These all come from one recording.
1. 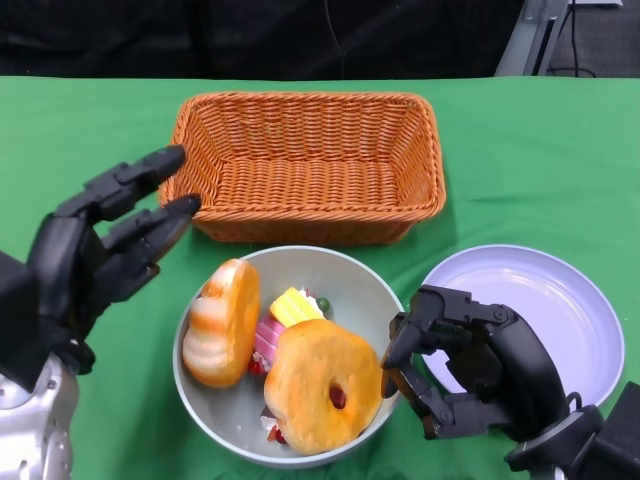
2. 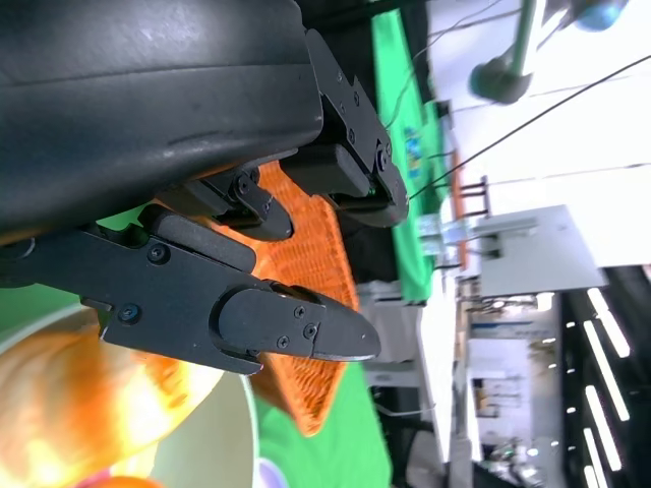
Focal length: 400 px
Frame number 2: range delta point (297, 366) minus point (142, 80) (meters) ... 0.369
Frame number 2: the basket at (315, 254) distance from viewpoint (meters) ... 0.477
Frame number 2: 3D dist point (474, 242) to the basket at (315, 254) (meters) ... 1.174
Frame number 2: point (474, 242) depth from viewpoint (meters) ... 1.510
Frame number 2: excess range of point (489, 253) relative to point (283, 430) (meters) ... 0.950
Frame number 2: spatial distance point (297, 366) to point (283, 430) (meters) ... 0.098
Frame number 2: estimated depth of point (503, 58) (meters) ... 1.277
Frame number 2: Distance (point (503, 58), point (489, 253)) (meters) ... 0.649
